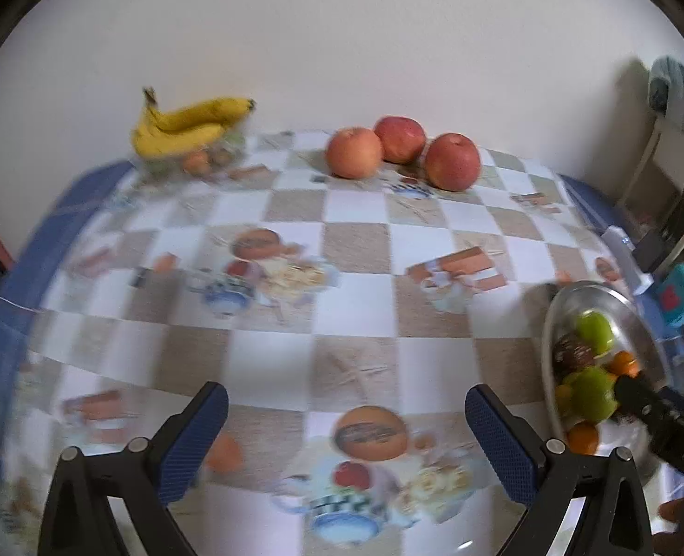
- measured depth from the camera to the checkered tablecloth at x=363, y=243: 11 inches
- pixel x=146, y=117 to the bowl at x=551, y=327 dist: 24 inches
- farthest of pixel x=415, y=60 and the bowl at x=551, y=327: pixel x=415, y=60
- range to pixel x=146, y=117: 13 inches
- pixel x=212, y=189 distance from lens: 13 inches
